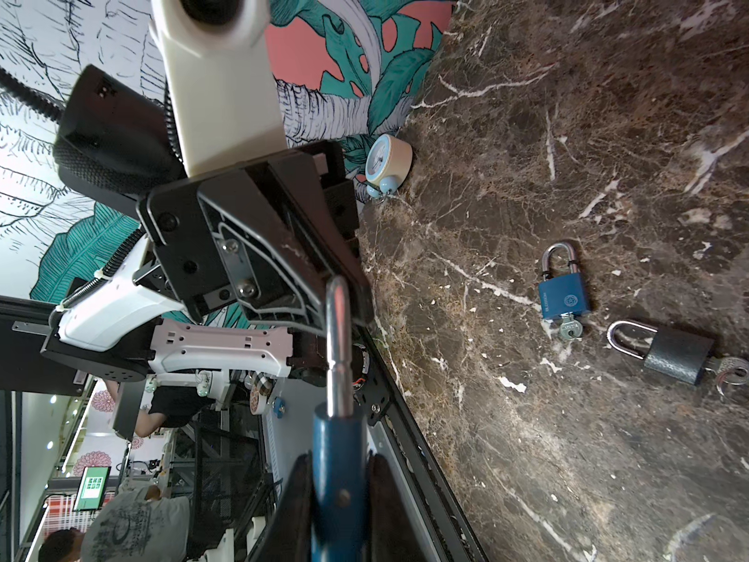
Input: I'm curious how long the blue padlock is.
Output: 7.7 cm
